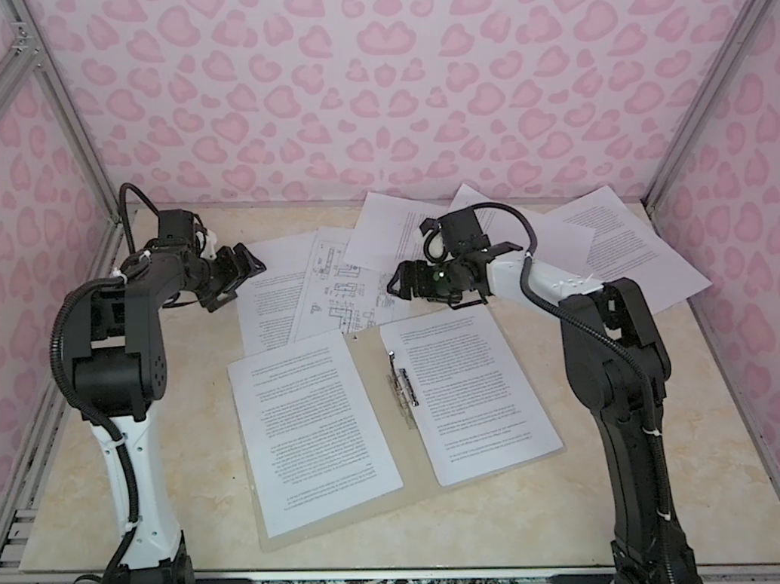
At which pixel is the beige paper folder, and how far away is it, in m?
(392, 408), 0.931 m
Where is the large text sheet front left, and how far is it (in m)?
(317, 450), 0.887 m
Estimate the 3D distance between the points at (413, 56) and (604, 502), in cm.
79.0
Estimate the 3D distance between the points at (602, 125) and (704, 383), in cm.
51.3
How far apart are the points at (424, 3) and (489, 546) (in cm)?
85.1
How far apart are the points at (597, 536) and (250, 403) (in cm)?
56.3
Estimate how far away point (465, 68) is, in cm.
103.2
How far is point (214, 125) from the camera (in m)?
1.119
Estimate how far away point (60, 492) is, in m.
0.856
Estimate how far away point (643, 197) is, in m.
1.251
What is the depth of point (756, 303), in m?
0.970
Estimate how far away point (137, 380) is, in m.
0.588
